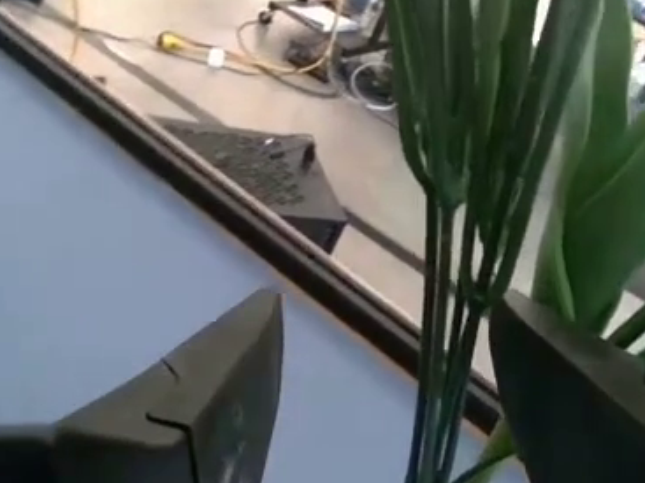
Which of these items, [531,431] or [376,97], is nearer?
[531,431]

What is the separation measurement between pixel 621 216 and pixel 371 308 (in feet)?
0.89

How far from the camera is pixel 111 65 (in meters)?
2.08

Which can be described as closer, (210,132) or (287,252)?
(287,252)

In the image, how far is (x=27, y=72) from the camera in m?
0.44

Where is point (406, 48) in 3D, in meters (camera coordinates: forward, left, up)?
(0.096, -0.015, 0.034)

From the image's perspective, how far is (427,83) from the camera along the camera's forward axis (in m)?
0.10

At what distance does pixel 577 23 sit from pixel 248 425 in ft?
0.26

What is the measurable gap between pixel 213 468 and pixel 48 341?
25.2 cm

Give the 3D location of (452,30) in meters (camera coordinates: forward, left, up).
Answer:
(0.091, -0.022, 0.035)

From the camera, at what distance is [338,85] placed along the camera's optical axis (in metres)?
2.71

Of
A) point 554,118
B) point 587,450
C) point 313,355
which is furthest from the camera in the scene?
point 313,355

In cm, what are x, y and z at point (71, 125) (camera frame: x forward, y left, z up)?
(42.1, 18.6, 8.7)

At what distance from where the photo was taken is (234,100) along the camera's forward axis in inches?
87.94

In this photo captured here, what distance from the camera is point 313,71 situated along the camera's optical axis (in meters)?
2.69

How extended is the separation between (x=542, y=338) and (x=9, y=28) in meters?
0.51

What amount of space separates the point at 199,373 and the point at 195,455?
0.01m

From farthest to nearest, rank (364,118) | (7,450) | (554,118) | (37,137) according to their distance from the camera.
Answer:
(364,118)
(37,137)
(554,118)
(7,450)

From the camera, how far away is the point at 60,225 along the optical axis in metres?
0.34

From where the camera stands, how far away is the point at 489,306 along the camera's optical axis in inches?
4.09

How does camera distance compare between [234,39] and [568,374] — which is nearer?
[568,374]

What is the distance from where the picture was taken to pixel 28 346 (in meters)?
0.28

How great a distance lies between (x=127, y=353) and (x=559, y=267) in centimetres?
24.4
